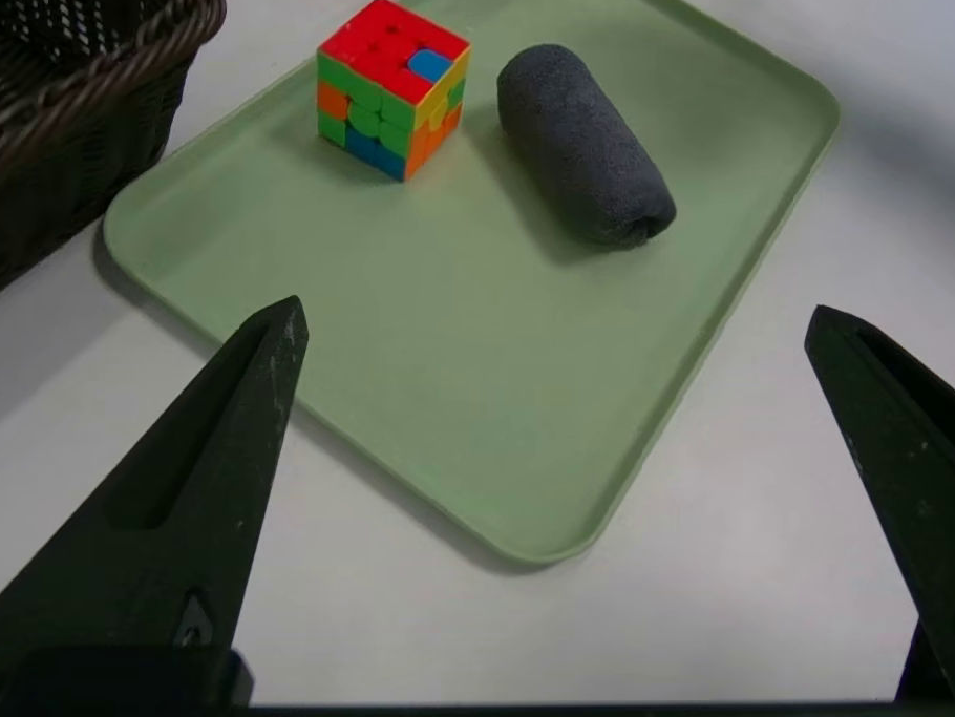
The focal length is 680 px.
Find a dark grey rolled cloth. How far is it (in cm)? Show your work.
Position in the image: (585, 146)
Opposite edges: (513, 58), (642, 243)
Size in the image = √((642 − 513)² + (243 − 58)²) = 226 px
Actual size ≈ 12.0 cm
Distance from the camera = focal length × actual size / size in the image = 680 × 12.0 / 226 = 36.1 cm
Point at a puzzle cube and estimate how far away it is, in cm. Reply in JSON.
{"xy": [389, 87], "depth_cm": 31.2}
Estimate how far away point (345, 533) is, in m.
0.275
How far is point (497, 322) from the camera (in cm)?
33.0
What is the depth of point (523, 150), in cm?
36.6
